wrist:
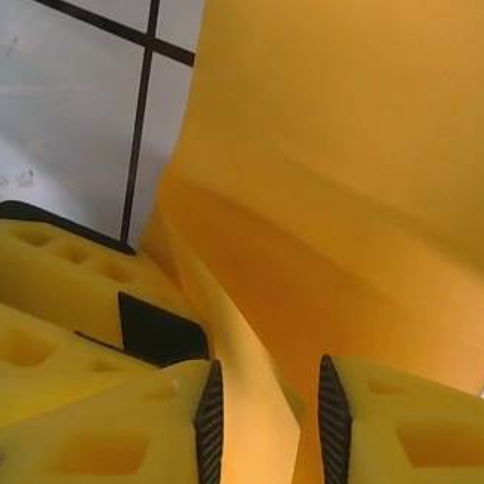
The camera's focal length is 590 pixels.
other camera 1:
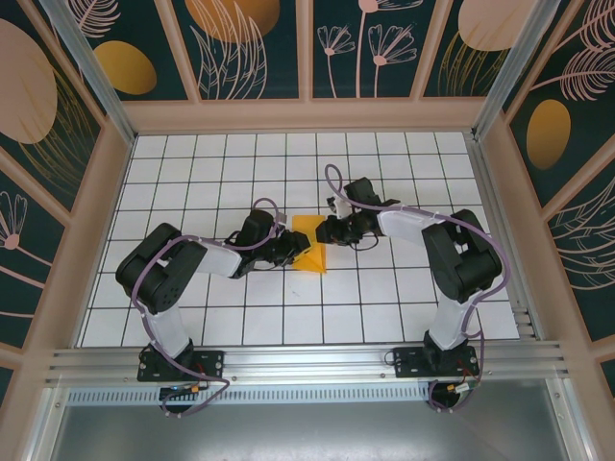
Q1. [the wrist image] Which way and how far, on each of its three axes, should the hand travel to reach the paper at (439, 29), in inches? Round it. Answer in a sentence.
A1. Measured from the fingertips in the gripper frame, the paper at (439, 29) lies 1 in right, 2 in up and 2 in forward.

